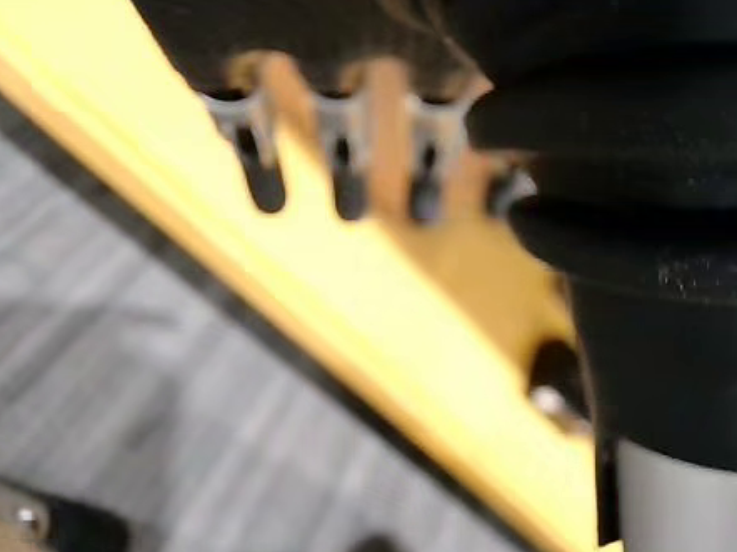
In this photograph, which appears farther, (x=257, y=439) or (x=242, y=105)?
(x=257, y=439)

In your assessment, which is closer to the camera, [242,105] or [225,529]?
[242,105]

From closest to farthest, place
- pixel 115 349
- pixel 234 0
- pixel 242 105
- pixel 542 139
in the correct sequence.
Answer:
pixel 542 139
pixel 234 0
pixel 242 105
pixel 115 349

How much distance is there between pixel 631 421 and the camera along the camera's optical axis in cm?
6.2

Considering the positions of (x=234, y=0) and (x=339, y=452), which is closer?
(x=234, y=0)

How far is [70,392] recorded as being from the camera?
1.585 feet

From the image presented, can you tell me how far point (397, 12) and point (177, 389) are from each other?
54.1 cm

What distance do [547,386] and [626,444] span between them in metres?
0.57

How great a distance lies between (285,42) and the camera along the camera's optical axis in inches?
3.66

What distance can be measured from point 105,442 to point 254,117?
0.46 meters

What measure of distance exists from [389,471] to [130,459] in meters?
0.33

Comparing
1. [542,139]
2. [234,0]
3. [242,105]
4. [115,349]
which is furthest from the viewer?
[115,349]

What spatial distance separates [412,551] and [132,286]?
49.4cm

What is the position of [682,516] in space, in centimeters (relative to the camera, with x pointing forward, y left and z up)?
(6.0, -3.9, -2.9)

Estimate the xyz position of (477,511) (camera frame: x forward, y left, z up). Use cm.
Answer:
(74.9, -16.8, -36.0)

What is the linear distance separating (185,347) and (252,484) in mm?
173

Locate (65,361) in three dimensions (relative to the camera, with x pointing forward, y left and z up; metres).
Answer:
(0.489, 0.296, -0.084)

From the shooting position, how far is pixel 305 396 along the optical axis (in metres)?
0.63

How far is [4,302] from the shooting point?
1.557 ft

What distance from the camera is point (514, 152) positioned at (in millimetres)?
65

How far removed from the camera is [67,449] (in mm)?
466

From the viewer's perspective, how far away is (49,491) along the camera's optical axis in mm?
449

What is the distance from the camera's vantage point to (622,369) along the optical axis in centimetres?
6.1
